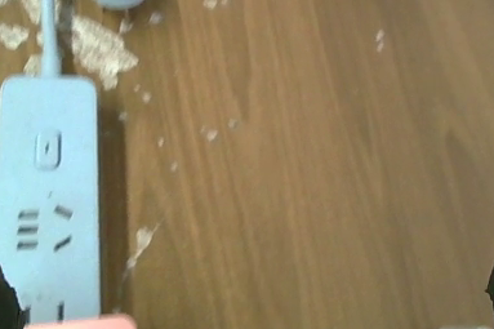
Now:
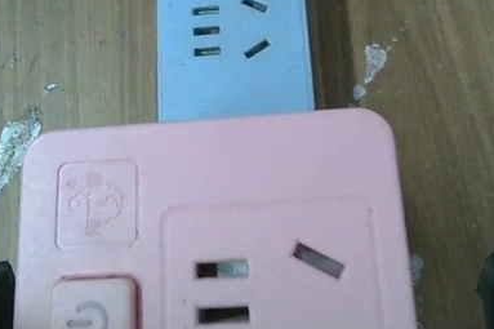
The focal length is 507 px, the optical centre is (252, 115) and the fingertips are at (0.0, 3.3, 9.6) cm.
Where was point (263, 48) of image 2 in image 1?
[67, 243]
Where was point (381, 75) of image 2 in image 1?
[146, 251]
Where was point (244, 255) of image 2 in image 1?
out of view
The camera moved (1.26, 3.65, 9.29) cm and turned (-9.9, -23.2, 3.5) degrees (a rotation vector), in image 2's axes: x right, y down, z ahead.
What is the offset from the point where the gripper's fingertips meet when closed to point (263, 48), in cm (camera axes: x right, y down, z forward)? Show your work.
In image 1: (67, 243)
Lens distortion: small
Corrected for the turn = (67, 243) rotated by (9.9, 23.2, -3.5) degrees = (287, 151)
Disparity in y = 151 − 48 = 103 px
Pixels from centre = 151 − 115 = 36 px
Depth = (focal length × move down − pixels from centre × move ahead) / disparity = (507 × 3.65 − 36 × 9.29) / 103 = (1850.55 − 334.44) / 103 = 1516.11 / 103 = 14.7 cm
Right of the camera = (x − centre x) × depth / focal length = (263 − 252) × 14.7 / 507 = 0.3 cm
Down from the camera = (y − centre y) × depth / focal length = (48 − 115) × 14.7 / 507 = -1.9 cm
Offset = (right, down, depth) − fingertips = (0.3, -1.9, 14.7) − (0.0, 3.3, 9.6) = (0.3, -5.2, 5.1) cm
Between the fingers? no
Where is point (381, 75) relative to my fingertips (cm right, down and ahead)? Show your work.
In image 1: (146, 251)
Lens distortion: small
Corrected for the turn = (146, 251) rotated by (9.9, 23.2, -3.5) degrees = (360, 159)
Disparity in y = 159 − 75 = 84 px
Pixels from centre = 159 − 115 = 44 px
Depth = (focal length × move down − pixels from centre × move ahead) / disparity = (507 × 3.65 − 44 × 9.29) / 84 = (1850.55 − 408.76) / 84 = 1441.79 / 84 = 17.2 cm
Right of the camera = (x − centre x) × depth / focal length = (381 − 252) × 17.2 / 507 = 4.4 cm
Down from the camera = (y − centre y) × depth / focal length = (75 − 115) × 17.2 / 507 = -1.4 cm
Offset = (right, down, depth) − fingertips = (4.4, -1.4, 17.2) − (0.0, 3.3, 9.6) = (4.4, -4.7, 7.6) cm
Between the fingers? no
